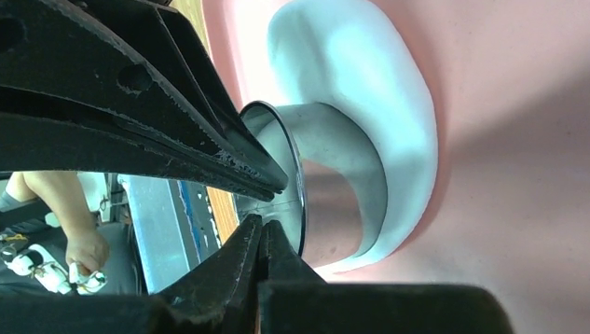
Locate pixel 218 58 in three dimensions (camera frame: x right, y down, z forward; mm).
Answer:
(-48, -68, 253)

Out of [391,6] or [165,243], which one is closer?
[391,6]

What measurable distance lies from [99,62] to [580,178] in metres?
0.113

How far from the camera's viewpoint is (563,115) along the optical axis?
94 millimetres

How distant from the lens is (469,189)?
11.9 centimetres

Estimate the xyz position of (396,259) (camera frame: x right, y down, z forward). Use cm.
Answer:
(3.8, 3.5, 15.0)

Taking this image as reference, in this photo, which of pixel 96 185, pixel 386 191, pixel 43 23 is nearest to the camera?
pixel 43 23

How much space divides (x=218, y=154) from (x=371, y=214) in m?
0.057

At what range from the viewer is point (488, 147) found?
4.39 inches

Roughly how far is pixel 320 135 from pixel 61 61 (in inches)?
3.24

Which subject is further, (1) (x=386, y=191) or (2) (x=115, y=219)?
(2) (x=115, y=219)

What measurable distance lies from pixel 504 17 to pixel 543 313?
76 mm

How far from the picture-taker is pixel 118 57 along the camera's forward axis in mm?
93

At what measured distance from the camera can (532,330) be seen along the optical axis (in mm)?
108

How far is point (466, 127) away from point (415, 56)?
1.14 inches

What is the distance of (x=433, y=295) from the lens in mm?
34

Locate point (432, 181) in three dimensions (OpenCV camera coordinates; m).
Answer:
(0.043, 0.005, 0.127)

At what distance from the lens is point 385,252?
147mm

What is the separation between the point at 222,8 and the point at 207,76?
4.58 inches

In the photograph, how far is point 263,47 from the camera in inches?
8.57

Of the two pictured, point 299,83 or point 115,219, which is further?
point 115,219

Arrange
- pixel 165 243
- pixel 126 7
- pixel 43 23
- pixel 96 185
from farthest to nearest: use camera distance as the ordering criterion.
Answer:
pixel 96 185
pixel 165 243
pixel 126 7
pixel 43 23

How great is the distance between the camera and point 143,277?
1.080 metres
